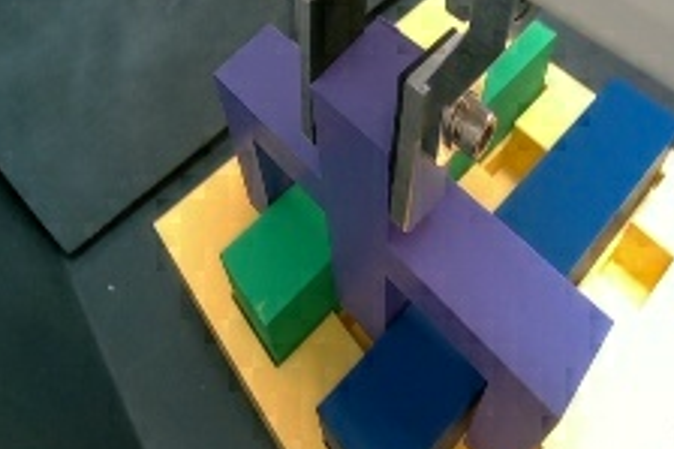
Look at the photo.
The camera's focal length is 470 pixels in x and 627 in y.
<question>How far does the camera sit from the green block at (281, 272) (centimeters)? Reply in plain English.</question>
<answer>The green block at (281, 272) sits 20.3 cm from the camera.</answer>
